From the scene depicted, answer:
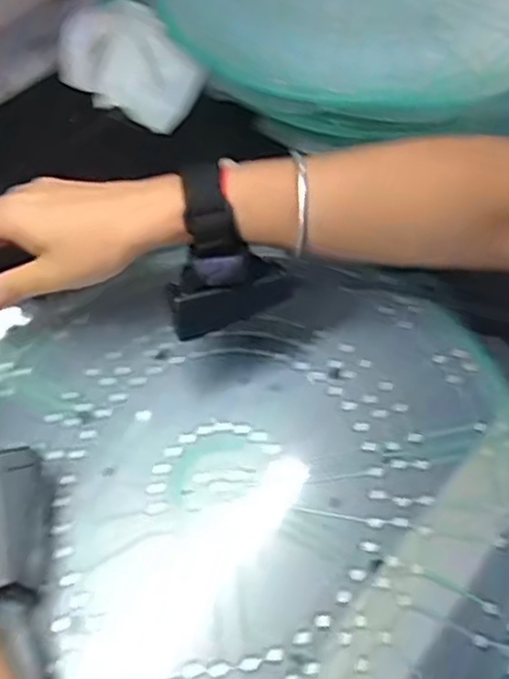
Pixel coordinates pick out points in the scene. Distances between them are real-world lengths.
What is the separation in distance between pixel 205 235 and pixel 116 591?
0.19m

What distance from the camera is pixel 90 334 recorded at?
1.564 feet

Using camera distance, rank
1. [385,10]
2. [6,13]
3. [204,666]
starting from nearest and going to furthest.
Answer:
[204,666] → [385,10] → [6,13]

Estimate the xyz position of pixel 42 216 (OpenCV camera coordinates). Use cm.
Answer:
(-12.0, -7.1, 40.2)

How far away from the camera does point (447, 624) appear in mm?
364

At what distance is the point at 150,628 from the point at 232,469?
3.41 inches

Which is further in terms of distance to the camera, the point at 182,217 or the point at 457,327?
the point at 457,327

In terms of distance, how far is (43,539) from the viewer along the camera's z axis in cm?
40.3

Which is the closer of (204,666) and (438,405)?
(204,666)

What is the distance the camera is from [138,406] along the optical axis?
0.44 meters

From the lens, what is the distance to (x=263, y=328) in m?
0.46

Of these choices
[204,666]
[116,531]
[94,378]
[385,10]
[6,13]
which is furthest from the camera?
[6,13]

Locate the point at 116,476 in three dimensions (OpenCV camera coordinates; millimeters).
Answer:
(-77, 75, 421)

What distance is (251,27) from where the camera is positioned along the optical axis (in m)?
0.52

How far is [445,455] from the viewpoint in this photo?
1.330ft

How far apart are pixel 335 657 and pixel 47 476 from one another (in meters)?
0.18

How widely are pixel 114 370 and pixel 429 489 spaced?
203mm

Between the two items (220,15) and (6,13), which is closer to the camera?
(220,15)

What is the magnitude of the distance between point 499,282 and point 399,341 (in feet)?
0.24

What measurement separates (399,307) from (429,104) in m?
0.15

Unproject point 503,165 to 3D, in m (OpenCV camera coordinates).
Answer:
(0.135, -0.093, 0.366)

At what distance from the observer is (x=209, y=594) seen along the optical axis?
1.259 feet

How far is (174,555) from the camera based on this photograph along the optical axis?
396 mm
